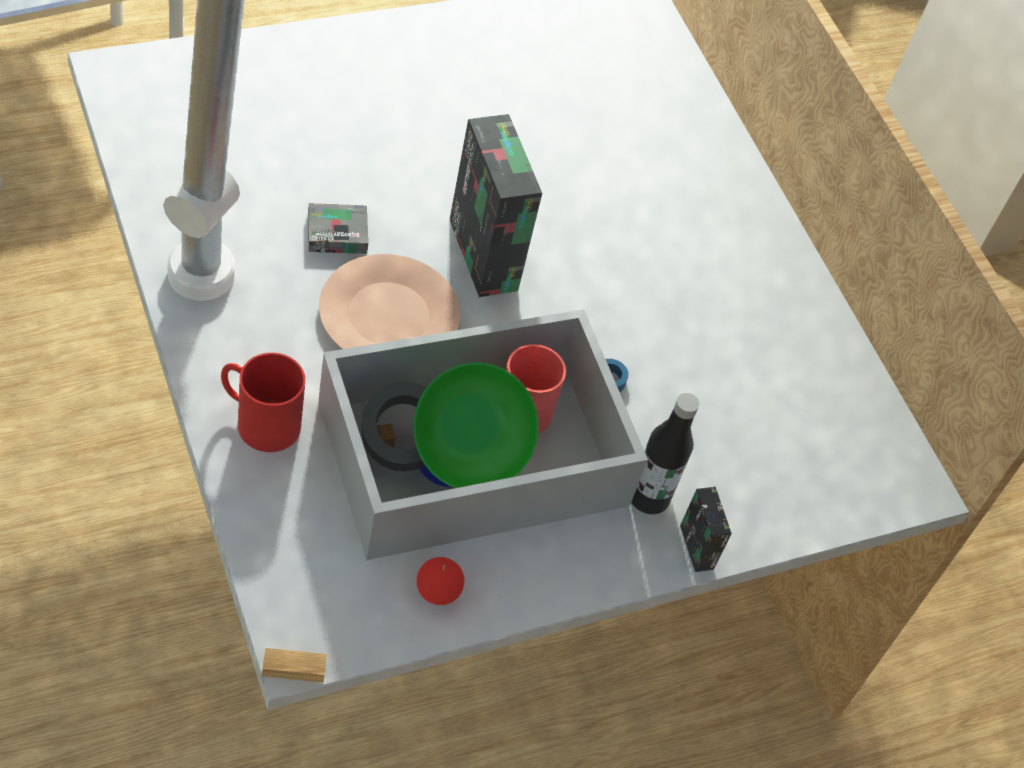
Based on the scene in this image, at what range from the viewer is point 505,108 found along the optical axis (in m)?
2.796

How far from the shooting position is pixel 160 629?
2908 millimetres

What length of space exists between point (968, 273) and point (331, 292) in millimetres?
906

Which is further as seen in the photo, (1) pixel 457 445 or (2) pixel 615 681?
(2) pixel 615 681

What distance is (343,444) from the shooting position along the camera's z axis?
2.281 metres

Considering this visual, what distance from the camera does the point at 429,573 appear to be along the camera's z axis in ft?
7.237

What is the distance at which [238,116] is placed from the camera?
2.695 m

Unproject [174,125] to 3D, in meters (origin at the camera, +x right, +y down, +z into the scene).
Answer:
(-0.527, -0.404, 2.664)

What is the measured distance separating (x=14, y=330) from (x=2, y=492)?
14.15 inches

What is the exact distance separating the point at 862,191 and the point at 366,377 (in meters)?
0.803

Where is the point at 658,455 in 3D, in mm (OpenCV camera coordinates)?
(195, 95, 2269)

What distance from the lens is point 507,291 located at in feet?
8.416

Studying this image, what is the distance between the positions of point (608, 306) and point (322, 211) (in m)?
0.456

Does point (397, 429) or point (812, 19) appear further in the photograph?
point (812, 19)

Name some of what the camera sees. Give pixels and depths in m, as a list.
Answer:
- plate (386, 301): 2.519 m

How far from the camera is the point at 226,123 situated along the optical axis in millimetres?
2212

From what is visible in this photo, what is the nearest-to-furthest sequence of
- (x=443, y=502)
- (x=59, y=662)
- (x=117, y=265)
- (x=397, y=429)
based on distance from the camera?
(x=443, y=502), (x=397, y=429), (x=59, y=662), (x=117, y=265)

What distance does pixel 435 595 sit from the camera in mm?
2204
